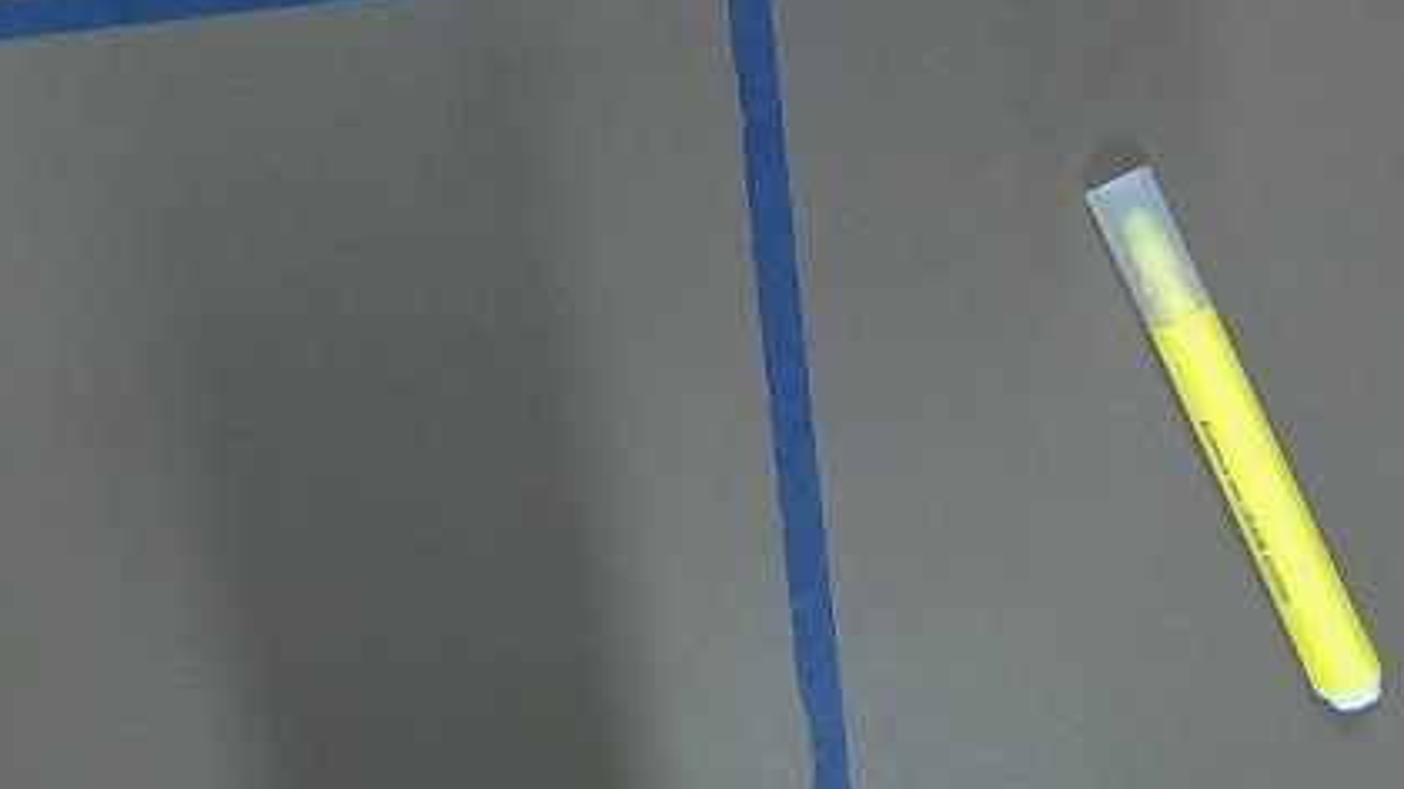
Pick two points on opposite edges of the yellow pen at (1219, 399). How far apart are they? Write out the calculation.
Physical size ≈ 13.8 cm
Edge pixels: (1110, 164), (1361, 707)
Size in the image = √((1361 - 1110)² + (707 - 164)²) = 598 px
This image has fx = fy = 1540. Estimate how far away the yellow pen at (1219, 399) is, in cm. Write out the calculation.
Depth = focal length × physical size / size in the image = 1540 × 13.8 / 598 = 35.5 cm
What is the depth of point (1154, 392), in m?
0.362
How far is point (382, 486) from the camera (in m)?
0.370
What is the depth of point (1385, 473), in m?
0.362
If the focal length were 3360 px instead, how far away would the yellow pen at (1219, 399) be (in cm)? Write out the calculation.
Depth = focal length × physical size / size in the image = 3360 × 13.8 / 598 = 77.5 cm
